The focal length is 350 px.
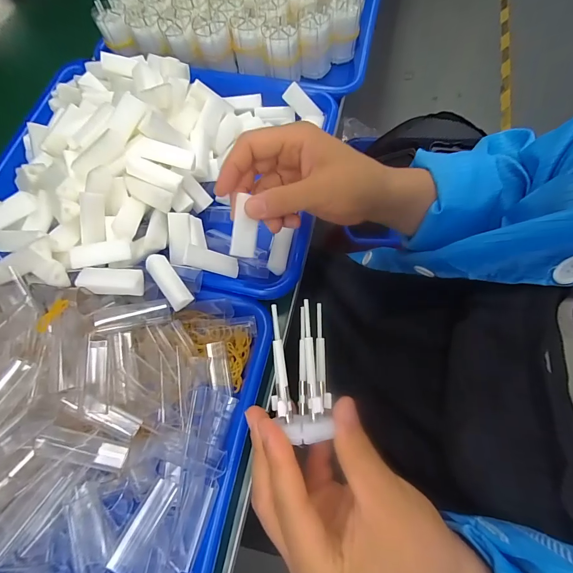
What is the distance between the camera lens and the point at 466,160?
300 mm

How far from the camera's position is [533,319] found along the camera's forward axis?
0.201 meters

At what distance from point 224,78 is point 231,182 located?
8.95 inches

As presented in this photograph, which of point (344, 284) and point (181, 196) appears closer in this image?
point (181, 196)

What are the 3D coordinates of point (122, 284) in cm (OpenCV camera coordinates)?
(-12.3, -0.1, 26.6)

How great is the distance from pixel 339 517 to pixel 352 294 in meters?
0.278

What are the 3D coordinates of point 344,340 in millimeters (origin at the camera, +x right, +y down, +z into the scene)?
(73, 68, 437)

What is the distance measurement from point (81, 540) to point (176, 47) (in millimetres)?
471

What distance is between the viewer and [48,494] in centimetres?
24.6

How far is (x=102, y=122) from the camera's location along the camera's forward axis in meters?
0.302

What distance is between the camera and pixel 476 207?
11.32 inches

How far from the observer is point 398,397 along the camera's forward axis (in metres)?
0.370

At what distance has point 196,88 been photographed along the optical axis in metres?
0.368

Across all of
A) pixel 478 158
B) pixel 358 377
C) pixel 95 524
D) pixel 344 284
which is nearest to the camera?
pixel 95 524

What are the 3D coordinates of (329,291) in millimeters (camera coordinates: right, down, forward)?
(58, 7, 464)

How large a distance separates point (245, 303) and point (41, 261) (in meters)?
0.157

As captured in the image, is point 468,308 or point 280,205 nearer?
point 280,205

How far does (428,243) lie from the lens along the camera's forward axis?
312mm

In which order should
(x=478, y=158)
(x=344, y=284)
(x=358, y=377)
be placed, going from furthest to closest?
(x=344, y=284) > (x=358, y=377) > (x=478, y=158)

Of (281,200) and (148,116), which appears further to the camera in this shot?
(148,116)

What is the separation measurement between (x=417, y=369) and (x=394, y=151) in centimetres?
49.3

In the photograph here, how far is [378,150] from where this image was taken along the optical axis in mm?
694

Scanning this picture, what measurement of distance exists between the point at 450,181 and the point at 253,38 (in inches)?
10.71
